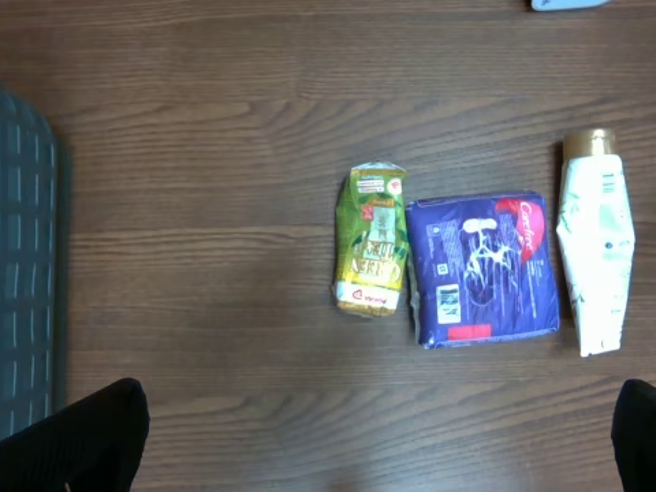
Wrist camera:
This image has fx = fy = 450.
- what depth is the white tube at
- 41.2 centimeters
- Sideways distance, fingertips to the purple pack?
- Right: 9.5 centimeters
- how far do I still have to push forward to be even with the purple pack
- 24.7 centimeters
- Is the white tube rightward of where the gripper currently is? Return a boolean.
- True
